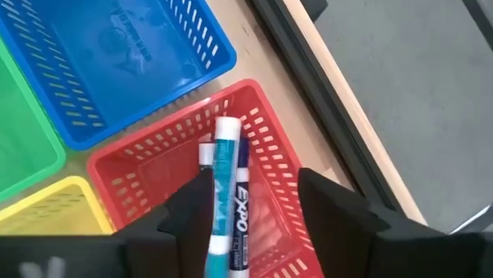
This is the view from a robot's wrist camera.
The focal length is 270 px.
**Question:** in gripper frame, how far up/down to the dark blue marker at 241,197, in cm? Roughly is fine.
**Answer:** 6 cm down.

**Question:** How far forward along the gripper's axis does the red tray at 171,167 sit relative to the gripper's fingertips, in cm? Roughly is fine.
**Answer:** 9 cm.

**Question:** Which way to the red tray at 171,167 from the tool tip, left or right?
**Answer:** Left.

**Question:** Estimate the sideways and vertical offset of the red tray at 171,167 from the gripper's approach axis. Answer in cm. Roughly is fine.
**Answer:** 6 cm left and 4 cm down.

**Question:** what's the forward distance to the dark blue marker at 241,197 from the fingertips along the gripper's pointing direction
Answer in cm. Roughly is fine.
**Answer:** 7 cm.

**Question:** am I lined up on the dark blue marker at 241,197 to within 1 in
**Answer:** No.

